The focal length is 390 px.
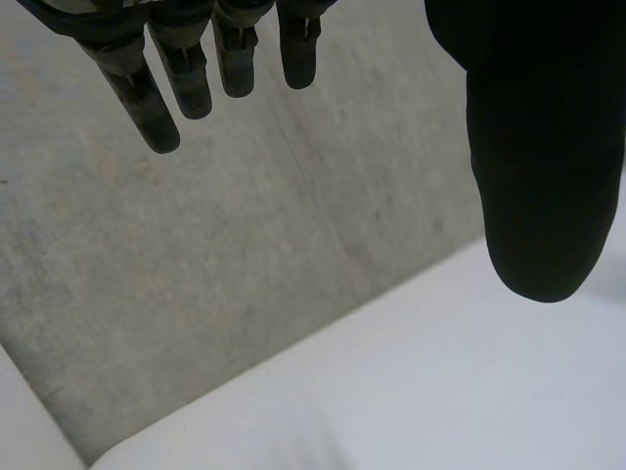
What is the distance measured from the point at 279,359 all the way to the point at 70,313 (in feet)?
1.19

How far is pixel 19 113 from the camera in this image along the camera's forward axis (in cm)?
58.4

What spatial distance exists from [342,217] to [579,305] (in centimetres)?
40.1

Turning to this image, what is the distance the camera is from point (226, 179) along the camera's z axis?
676 millimetres

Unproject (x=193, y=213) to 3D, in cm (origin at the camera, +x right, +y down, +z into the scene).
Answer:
(-21.0, -4.2, 66.7)

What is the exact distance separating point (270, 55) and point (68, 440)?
751 millimetres

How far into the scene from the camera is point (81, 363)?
0.65 metres

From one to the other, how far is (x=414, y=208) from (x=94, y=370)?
0.66m

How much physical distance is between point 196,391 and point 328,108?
575 millimetres

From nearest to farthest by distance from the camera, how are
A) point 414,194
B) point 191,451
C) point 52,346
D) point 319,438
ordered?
point 319,438, point 191,451, point 52,346, point 414,194

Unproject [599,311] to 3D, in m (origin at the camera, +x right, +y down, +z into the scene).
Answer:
(0.357, 0.092, 0.476)

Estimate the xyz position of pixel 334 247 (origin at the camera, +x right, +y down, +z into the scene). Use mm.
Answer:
(39, 17, 742)

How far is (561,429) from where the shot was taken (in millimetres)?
358

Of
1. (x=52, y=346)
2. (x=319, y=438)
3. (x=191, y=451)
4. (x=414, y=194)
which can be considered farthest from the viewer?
(x=414, y=194)

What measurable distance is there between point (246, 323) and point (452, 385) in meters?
0.39

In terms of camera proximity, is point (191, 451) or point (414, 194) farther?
point (414, 194)

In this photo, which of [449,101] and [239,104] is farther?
[449,101]

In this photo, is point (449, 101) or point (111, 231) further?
point (449, 101)

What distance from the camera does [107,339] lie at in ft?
2.14

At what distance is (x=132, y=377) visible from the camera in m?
0.67

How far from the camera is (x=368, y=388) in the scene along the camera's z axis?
51.3 centimetres

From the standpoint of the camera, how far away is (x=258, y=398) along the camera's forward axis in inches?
24.08

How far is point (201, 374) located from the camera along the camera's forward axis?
700 mm
